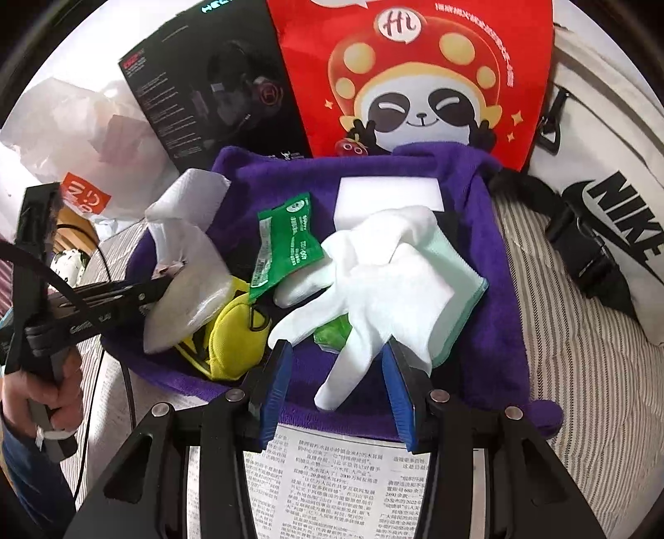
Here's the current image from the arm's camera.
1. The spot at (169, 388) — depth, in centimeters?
14.2 centimeters
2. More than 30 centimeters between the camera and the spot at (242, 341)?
No
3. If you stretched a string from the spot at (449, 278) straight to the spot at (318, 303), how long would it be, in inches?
3.2 inches
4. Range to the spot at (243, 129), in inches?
9.2 inches
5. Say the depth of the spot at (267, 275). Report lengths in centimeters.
16.3 centimeters
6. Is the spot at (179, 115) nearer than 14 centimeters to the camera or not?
No
